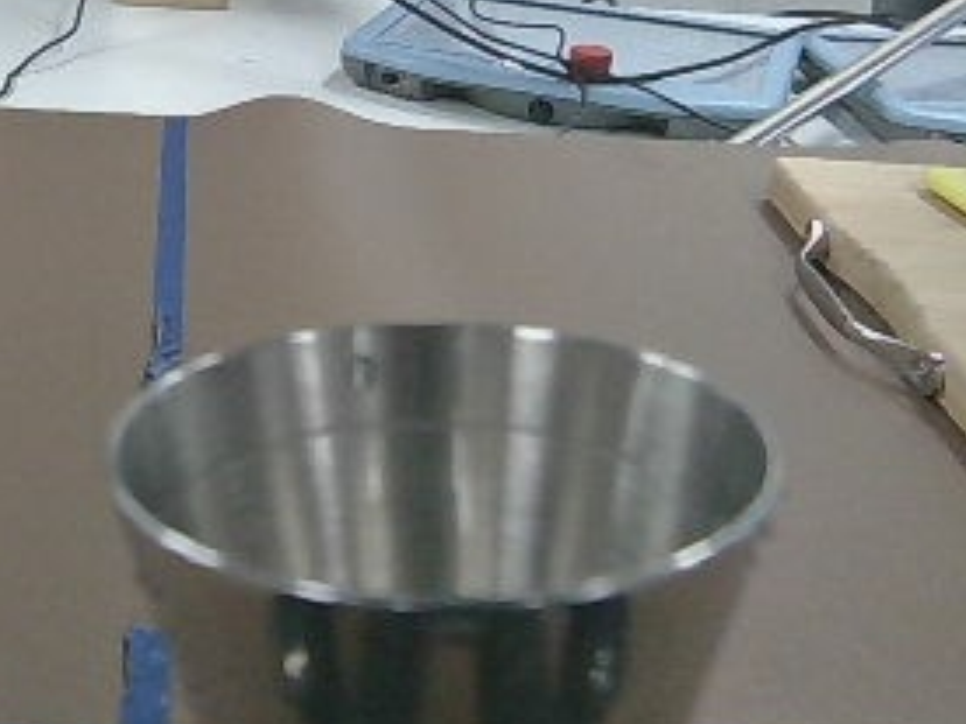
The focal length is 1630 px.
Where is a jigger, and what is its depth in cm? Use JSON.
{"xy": [460, 669], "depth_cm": 16.3}
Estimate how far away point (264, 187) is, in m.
0.622
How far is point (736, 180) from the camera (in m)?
0.671
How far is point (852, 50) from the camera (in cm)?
119.0
